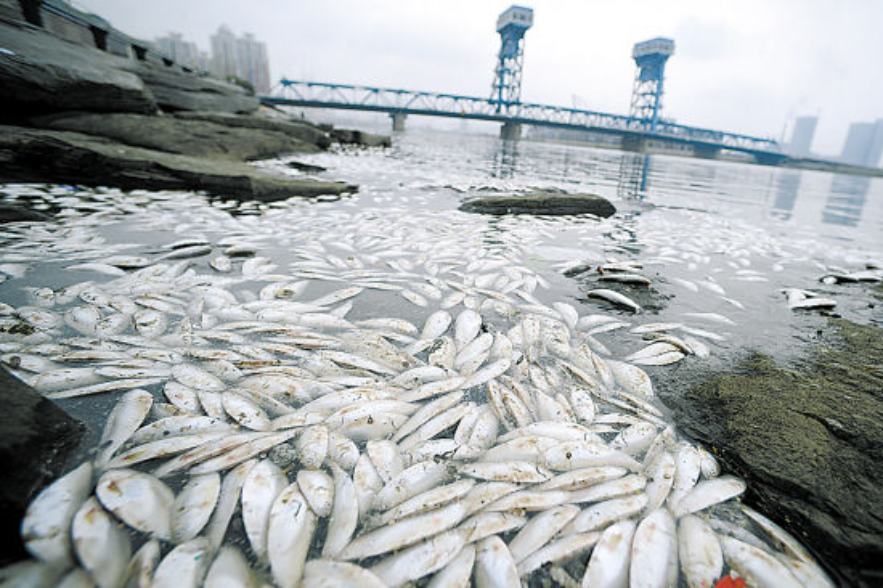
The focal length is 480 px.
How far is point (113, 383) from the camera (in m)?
1.089
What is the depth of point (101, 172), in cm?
236.5
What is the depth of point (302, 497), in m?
0.958
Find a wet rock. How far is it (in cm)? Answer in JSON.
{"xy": [183, 135], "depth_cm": 327.6}
